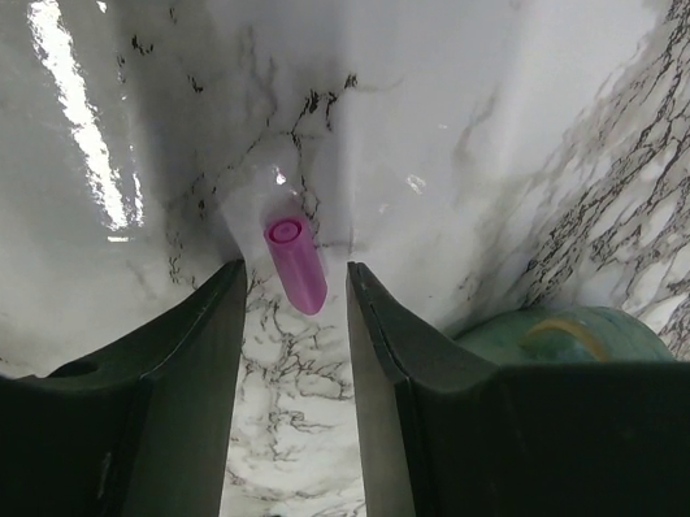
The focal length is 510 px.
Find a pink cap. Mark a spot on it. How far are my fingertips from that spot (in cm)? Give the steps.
Where the fingertips would meet: at (294, 275), depth ≈ 14.9 cm
Pink cap: at (289, 237), depth ≈ 13.6 cm
Forward = object depth - fingertip depth = 13.6 - 14.9 = -1.3 cm
Right of the fingertips ≈ -0.1 cm
Down from the fingertips ≈ -1.2 cm
Total distance = √(forward² + right² + down²) = √((-1.3)² + (-0.1)² + (-1.2)²) = 1.8 cm
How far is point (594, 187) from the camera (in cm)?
16.0
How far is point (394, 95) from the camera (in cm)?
12.3
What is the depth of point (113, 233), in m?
0.132
